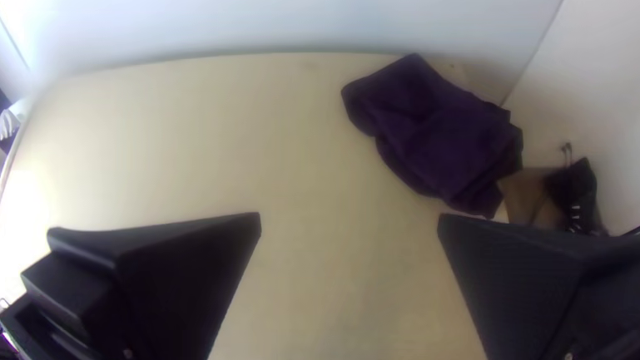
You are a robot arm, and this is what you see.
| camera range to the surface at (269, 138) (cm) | 44.7 |
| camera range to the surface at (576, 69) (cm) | 58.2 |
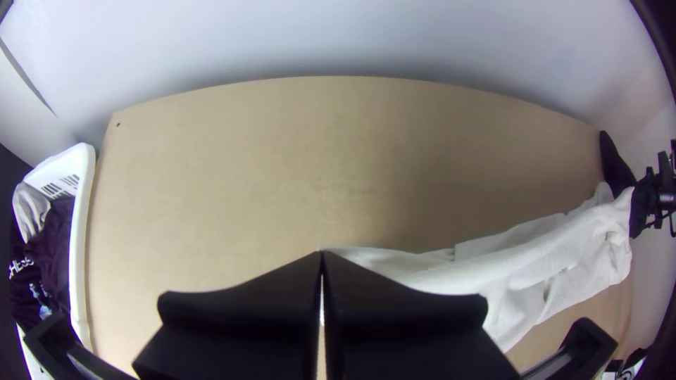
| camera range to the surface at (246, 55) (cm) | 32.7 |
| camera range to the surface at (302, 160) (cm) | 22.0 |
